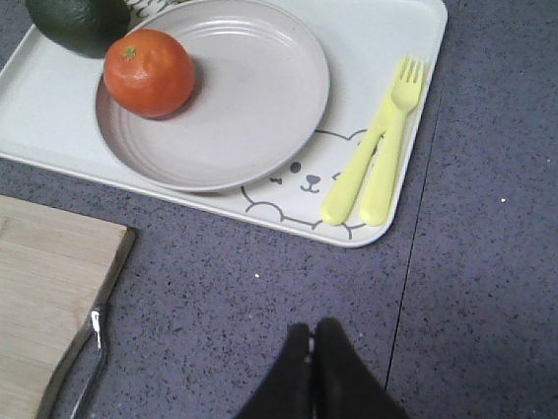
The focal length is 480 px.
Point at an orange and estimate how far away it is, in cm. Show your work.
Pixel: (149, 66)
Opposite edges: (119, 103), (178, 43)
Span in the image = sqrt((178 - 119)^2 + (103 - 43)^2) = 84 px
Real span: about 6.9 cm
Depth = focal length * real span / span in the image = 480 * 6.9 / 84 = 39.4 cm
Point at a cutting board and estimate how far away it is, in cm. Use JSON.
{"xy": [61, 258], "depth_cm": 37.1}
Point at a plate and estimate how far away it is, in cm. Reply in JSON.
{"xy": [253, 108], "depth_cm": 43.3}
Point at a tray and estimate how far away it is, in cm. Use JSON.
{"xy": [48, 84], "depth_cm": 45.7}
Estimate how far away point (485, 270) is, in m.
0.364
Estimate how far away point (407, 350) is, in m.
0.344
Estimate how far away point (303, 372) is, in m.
0.088
